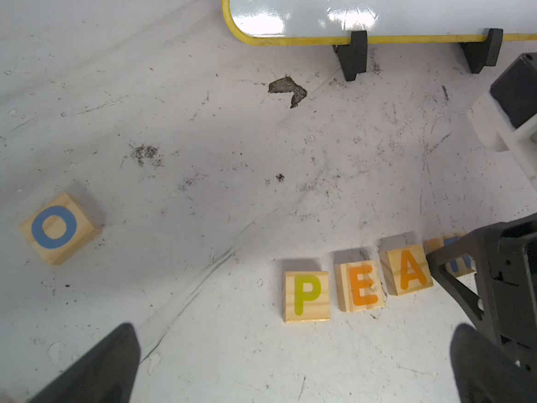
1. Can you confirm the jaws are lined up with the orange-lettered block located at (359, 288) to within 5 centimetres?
no
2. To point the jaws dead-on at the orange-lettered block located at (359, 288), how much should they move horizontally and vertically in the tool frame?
4.2 centimetres right, 8.0 centimetres down
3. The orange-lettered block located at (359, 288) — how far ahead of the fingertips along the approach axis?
approximately 9.4 centimetres
